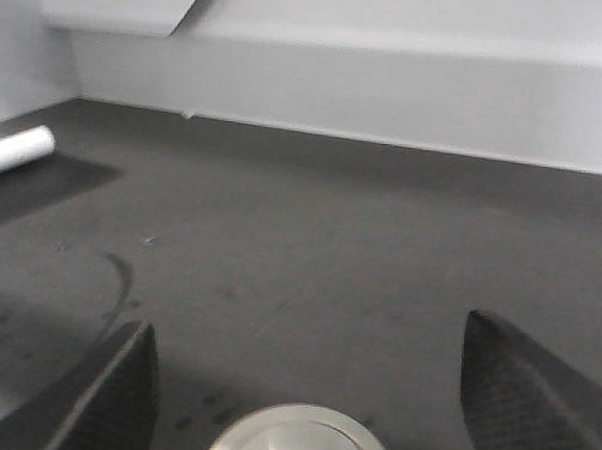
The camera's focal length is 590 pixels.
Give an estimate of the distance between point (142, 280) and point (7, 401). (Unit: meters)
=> 0.16
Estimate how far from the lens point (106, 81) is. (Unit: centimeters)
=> 107
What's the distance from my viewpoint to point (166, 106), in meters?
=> 1.03
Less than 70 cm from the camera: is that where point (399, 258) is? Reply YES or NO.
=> YES
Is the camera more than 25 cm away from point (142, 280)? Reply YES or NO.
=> YES
